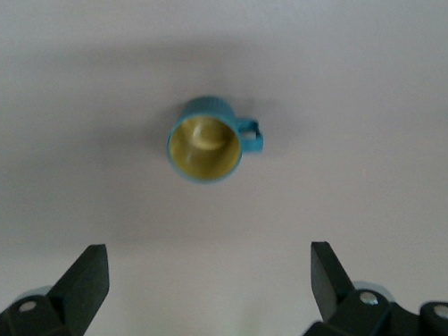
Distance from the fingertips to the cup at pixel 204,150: 30.6cm.
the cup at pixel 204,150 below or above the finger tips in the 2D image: Above.
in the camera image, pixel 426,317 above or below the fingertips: Below.
